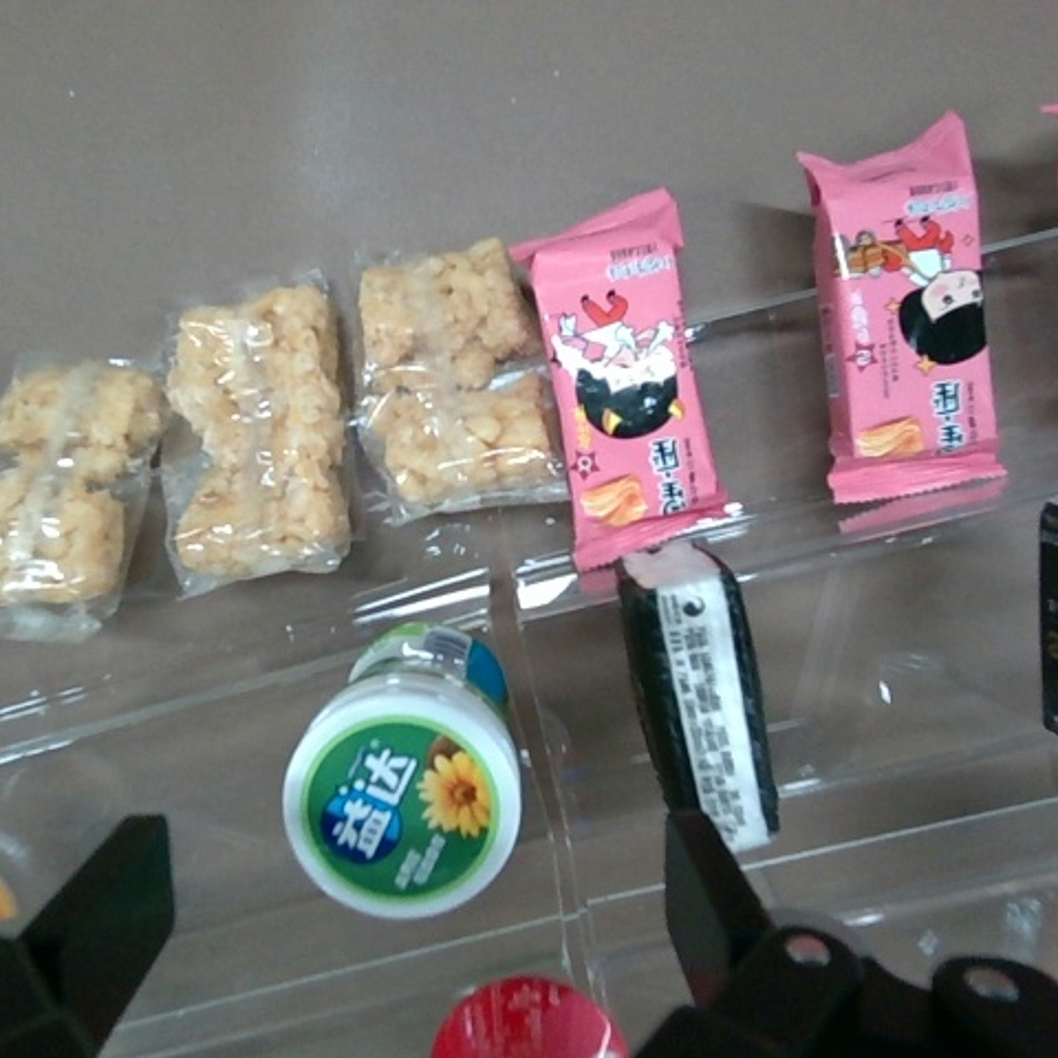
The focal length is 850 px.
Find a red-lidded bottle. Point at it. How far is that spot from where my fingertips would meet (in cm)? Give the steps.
Where the fingertips would meet: at (426, 822), depth ≈ 15.5 cm
Red-lidded bottle: at (525, 1023), depth ≈ 20.4 cm
Forward = object depth − fingertip depth = 20.4 − 15.5 = 4.9 cm
Right of the fingertips ≈ 2.1 cm
Down from the fingertips ≈ 6.6 cm
Straight-line distance = √(forward² + right² + down²) = √(4.9² + 2.1² + 6.6²) = 8.5 cm
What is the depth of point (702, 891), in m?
0.114
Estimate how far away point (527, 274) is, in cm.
33.0
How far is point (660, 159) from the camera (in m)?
0.341
